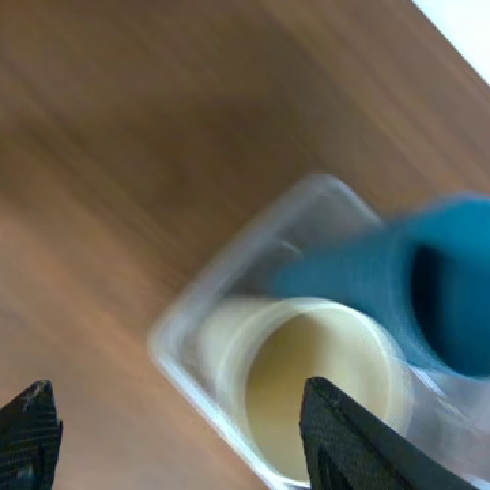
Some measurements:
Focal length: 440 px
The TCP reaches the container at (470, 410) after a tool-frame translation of 26.6 centimeters right, 24.5 centimeters down and 23.0 centimeters forward.
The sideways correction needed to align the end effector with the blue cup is 14.6 centimeters right.
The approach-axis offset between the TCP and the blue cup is 14.4 centimeters.
